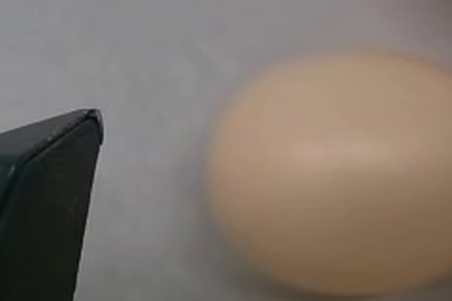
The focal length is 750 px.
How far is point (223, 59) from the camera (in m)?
0.14
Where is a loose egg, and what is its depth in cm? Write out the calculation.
Pixel: (362, 170)
Opposite edges: (362, 51), (362, 294)
Size in the image = 294 − 51 = 243 px
Actual size ≈ 3.5 cm
Depth = focal length × actual size ÷ size in the image = 750 × 3.5 ÷ 243 = 10.8 cm
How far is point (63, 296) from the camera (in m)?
0.09
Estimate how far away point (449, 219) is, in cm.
10.4
